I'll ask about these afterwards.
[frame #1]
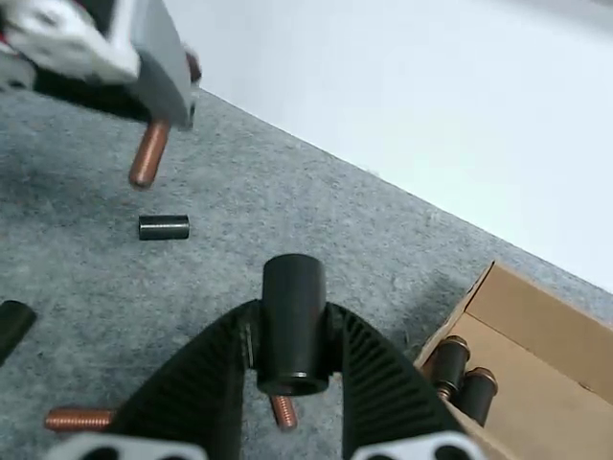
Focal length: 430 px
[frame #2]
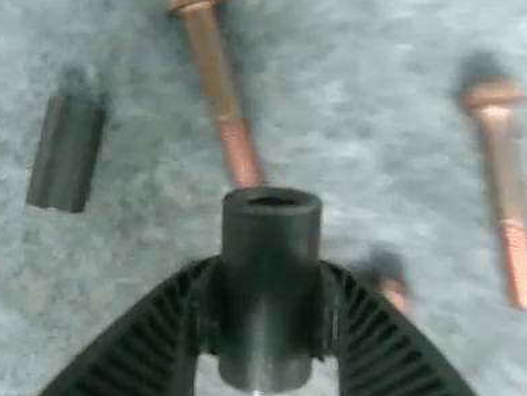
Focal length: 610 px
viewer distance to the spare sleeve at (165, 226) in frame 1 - 31.0 centimeters
